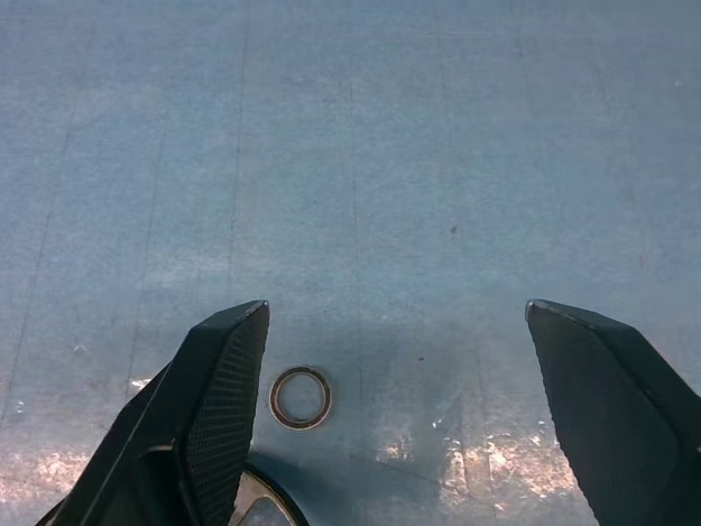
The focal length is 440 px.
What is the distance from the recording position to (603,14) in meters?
0.231

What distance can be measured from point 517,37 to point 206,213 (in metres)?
0.176

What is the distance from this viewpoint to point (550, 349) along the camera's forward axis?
94 millimetres

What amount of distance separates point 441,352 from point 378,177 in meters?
0.079

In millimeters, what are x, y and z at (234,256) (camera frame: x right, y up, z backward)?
(-46, 3, -178)

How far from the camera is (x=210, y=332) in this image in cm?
7.9

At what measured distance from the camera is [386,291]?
175 millimetres

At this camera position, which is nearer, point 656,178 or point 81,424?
point 81,424

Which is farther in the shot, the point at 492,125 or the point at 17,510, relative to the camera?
the point at 492,125

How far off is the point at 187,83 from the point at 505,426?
201 millimetres

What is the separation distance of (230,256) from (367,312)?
5.9cm

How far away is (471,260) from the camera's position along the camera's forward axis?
7.17 inches

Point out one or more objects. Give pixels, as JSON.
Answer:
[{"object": "small metal ring", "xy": [298, 397]}]

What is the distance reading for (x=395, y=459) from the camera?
0.151m

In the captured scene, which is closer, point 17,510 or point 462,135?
point 17,510

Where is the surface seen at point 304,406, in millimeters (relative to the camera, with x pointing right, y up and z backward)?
(-16, -51, -155)

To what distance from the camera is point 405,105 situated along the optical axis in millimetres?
206

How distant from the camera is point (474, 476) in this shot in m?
0.150
